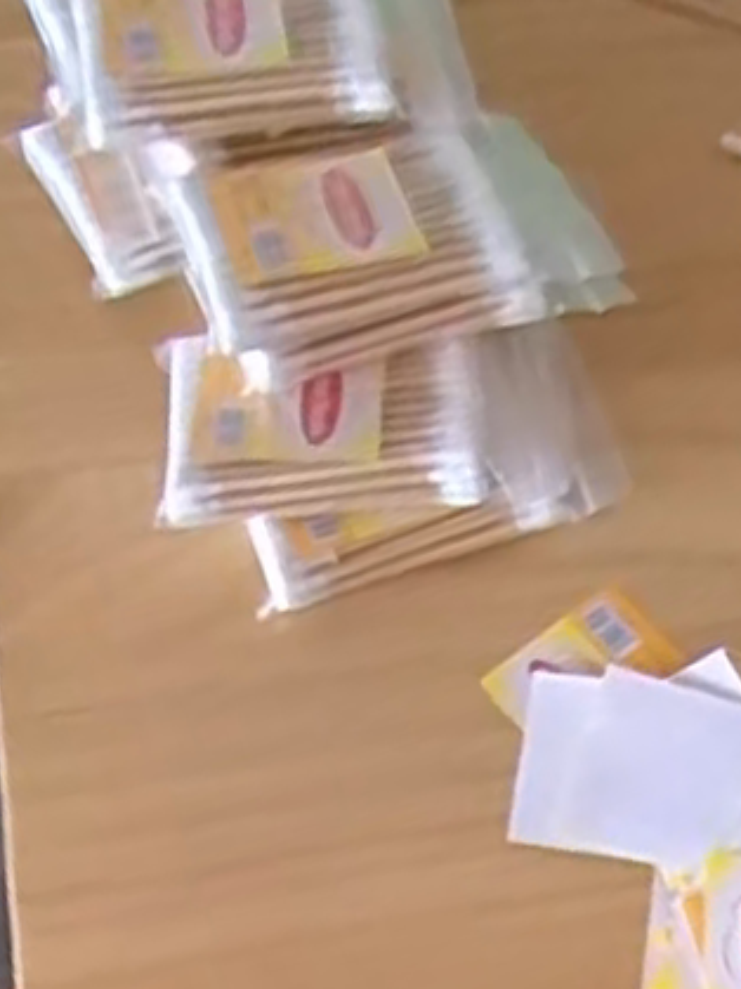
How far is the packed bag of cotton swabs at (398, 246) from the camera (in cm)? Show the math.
Opposite edges: (191, 291), (585, 202)
Physical size ~ 9.5 cm
Apparent size = sqrt((585 - 191)**2 + (291 - 202)**2) = 404 px
Focal length ~ 1620 px
Distance = focal length * physical size / apparent size = 1620 * 9.5 / 404 = 38.1 cm
